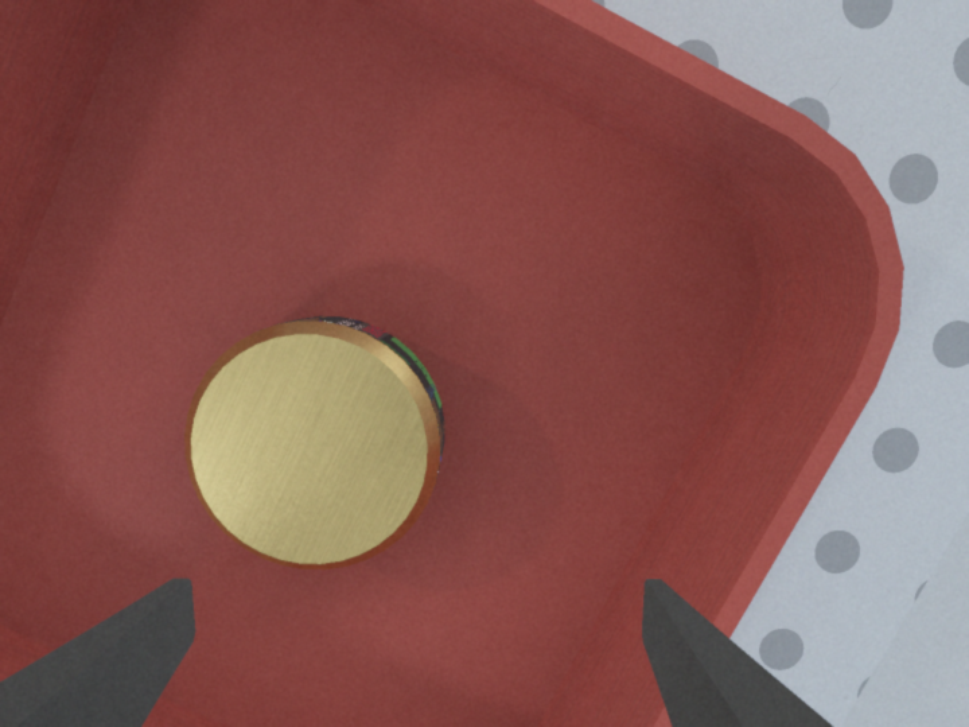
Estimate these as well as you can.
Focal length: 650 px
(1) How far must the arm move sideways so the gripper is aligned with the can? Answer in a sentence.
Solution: It's 1.7 inches left.
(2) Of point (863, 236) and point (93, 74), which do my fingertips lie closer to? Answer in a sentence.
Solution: It's point (863, 236).
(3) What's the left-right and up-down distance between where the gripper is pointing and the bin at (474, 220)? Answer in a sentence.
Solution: That's 0.3 inches right and 2.7 inches up.
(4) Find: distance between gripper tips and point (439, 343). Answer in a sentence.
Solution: The gap is 5.6 inches.
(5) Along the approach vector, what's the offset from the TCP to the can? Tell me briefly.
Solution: About 4.1 inches.
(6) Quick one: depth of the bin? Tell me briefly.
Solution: 9.3 inches from the camera.
